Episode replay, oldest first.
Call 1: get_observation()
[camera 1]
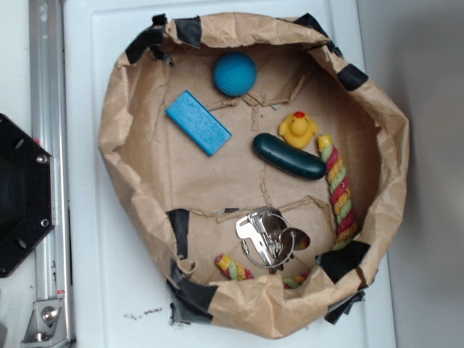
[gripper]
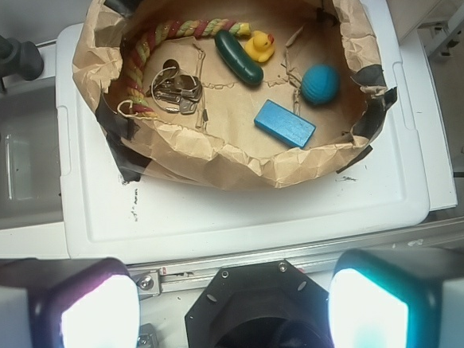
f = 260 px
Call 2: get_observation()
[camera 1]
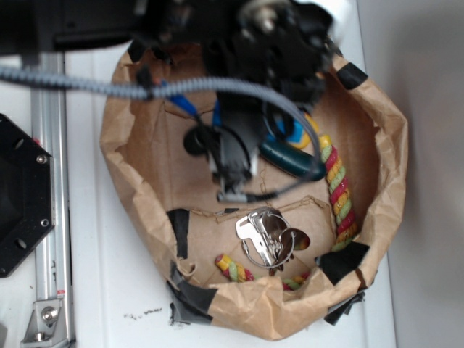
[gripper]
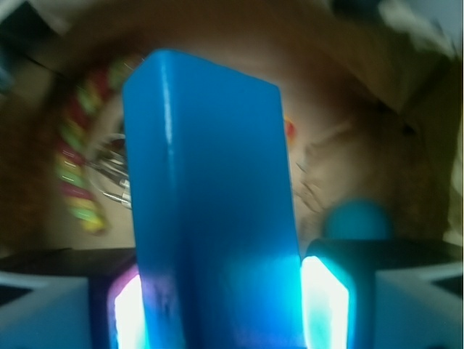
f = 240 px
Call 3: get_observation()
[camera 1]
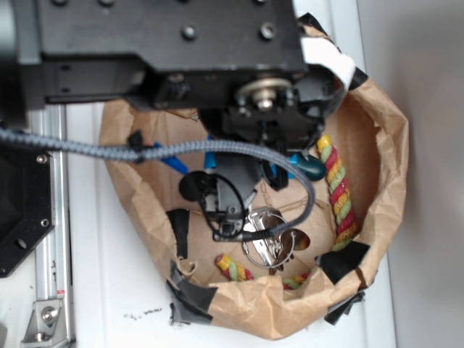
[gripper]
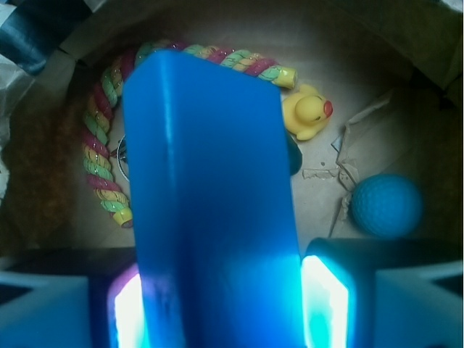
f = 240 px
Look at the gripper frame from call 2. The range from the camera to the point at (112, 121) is 177 mm.
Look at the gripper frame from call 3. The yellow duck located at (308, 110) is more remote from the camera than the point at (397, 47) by 32 mm.
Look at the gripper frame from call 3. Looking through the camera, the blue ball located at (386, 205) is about 135 mm away.
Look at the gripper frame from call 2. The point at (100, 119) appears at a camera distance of 178 mm.
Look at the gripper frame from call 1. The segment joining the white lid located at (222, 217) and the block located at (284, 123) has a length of 119 mm.
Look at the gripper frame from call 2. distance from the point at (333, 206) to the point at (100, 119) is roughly 183 mm
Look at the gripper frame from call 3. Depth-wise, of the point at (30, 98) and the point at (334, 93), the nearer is the point at (30, 98).
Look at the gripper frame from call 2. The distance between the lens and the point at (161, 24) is 142 mm.
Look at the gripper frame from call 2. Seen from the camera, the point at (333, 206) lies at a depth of 165 mm.
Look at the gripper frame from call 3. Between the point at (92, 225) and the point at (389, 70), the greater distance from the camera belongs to the point at (92, 225).
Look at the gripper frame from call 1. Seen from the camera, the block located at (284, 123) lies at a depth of 279 mm.
